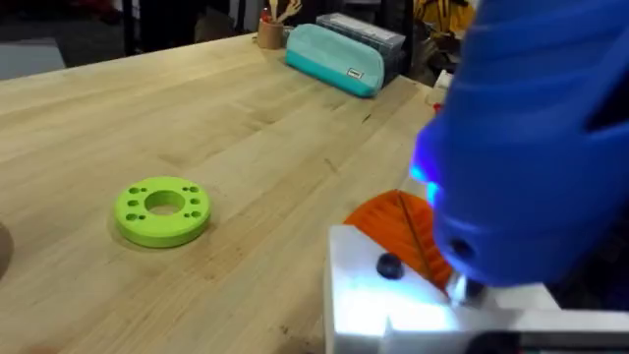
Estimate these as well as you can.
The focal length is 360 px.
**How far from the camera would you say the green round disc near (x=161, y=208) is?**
35.9 centimetres.

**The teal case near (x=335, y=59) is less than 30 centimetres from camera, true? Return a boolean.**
False

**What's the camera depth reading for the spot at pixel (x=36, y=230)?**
31.2 centimetres.

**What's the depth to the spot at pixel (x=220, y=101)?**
56.5 centimetres.

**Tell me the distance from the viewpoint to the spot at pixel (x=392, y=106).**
69.6 centimetres.

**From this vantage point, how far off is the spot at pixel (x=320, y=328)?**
30.2 centimetres.

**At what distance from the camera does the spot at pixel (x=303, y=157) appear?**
49.3 centimetres.

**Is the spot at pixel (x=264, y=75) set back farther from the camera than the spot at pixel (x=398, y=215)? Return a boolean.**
True

